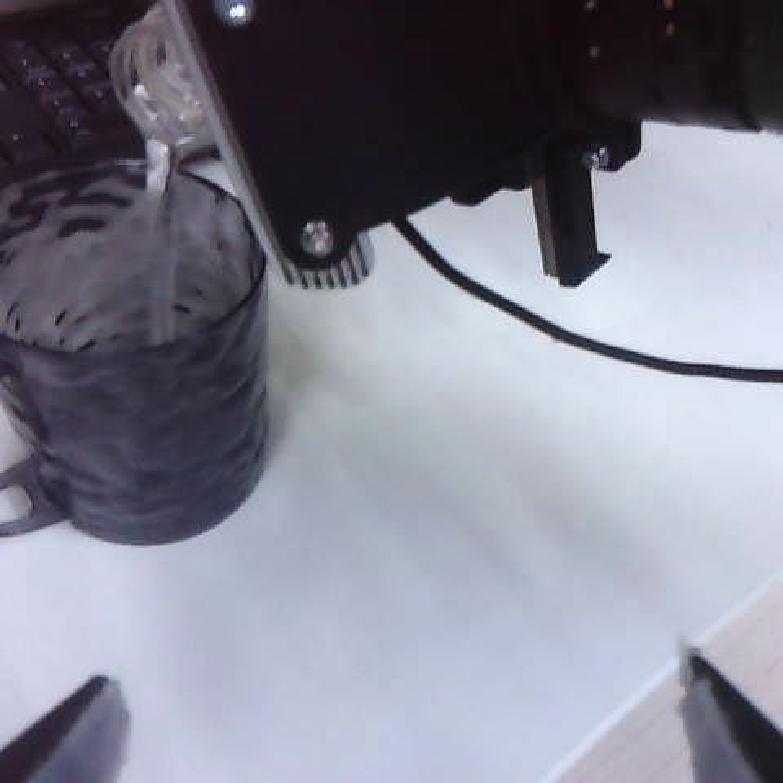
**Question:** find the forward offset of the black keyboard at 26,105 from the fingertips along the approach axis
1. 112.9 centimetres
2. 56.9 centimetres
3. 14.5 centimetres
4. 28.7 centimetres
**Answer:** 4

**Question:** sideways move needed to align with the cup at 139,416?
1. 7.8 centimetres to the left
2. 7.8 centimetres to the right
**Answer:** 1

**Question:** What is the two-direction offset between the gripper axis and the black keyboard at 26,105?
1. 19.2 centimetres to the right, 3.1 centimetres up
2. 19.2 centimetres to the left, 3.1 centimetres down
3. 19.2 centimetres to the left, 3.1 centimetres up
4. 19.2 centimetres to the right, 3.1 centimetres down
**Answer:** 3

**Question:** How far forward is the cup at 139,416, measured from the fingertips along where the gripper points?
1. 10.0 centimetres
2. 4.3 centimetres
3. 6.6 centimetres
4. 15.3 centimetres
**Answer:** 1

